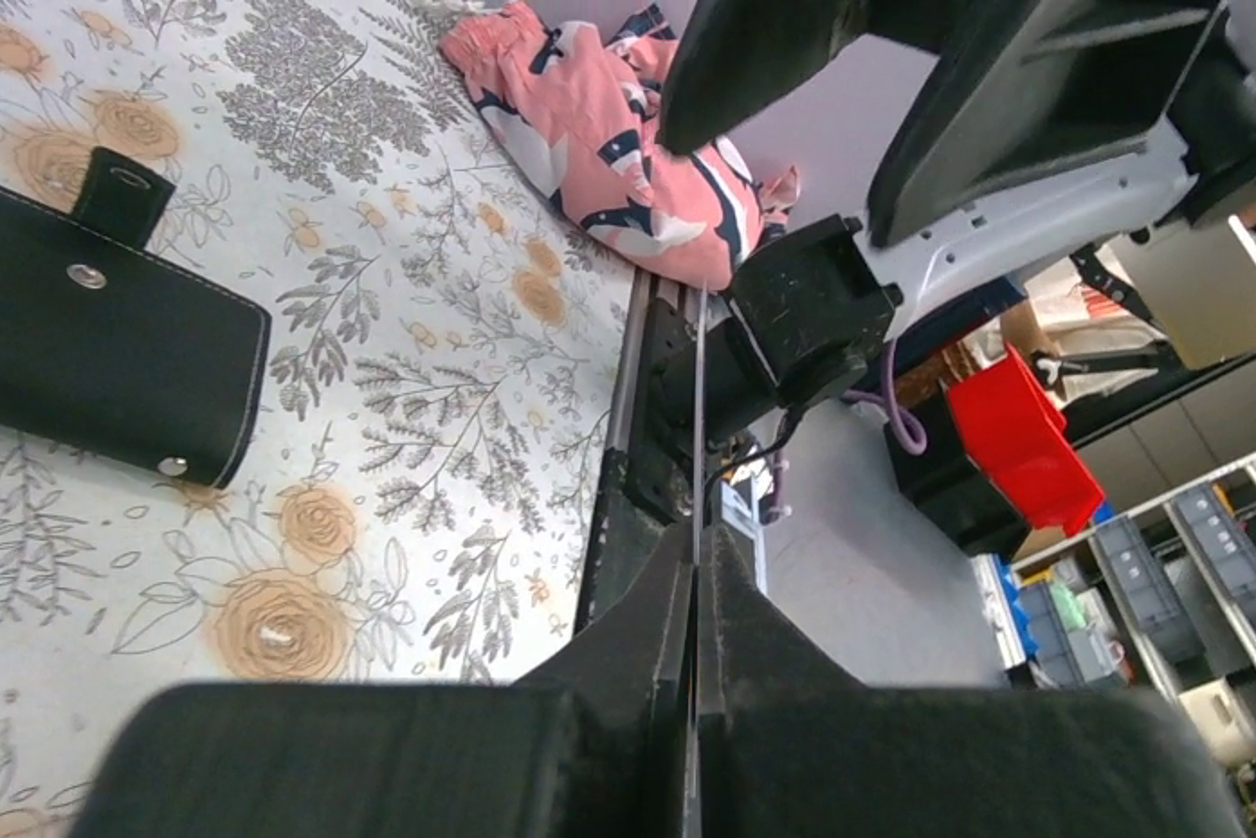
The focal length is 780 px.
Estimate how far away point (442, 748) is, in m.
0.032
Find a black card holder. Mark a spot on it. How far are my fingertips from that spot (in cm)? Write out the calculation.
Where the fingertips would meet: pixel (698, 538), depth ≈ 14.9 cm
Black card holder: pixel (103, 350), depth ≈ 22.1 cm
Forward = object depth - fingertip depth = 22.1 - 14.9 = 7.2 cm
Right of the fingertips ≈ -17.3 cm
Down from the fingertips ≈ -4.5 cm
Straight-line distance = sqrt(forward^2 + right^2 + down^2) = sqrt(7.2^2 + (-17.3)^2 + (-4.5)^2) = 19.3 cm
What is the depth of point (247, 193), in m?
0.319
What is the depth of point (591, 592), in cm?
35.6
